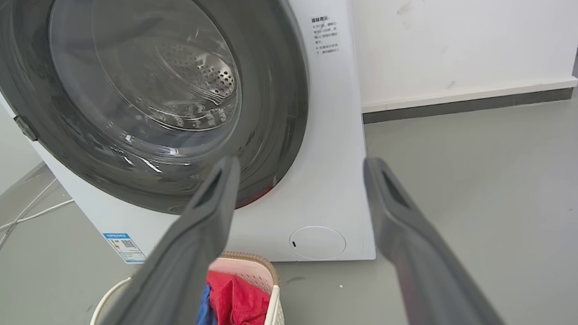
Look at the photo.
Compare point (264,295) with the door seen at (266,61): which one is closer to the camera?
door seen at (266,61)
